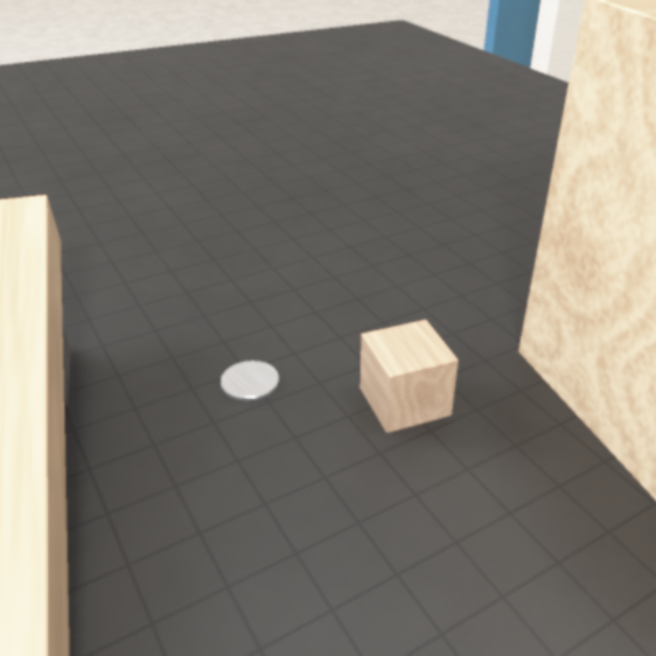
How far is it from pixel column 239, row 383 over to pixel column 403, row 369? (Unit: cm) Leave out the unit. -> 7.5
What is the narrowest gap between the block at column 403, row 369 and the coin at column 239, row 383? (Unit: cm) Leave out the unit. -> 3.5
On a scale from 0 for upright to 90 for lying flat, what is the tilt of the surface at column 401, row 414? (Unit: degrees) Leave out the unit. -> 0
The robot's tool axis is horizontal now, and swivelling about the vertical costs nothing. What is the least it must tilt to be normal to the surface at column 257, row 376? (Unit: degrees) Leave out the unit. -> 90
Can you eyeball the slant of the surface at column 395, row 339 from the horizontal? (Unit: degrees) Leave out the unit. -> 0
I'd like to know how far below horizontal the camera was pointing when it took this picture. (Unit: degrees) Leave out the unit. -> 36
